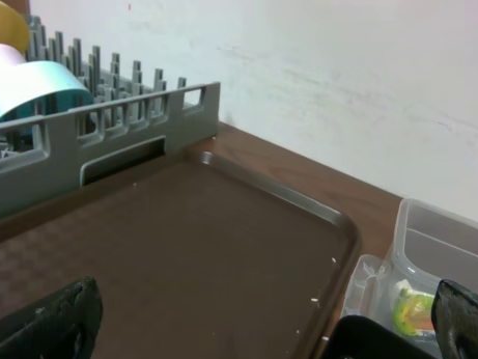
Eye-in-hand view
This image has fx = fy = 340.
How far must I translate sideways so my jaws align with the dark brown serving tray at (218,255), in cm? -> left by 4.8
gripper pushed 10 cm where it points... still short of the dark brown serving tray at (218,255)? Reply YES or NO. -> YES
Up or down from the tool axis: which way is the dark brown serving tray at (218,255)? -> down
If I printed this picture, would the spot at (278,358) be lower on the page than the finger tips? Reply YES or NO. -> YES
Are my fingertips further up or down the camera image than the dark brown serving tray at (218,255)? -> down
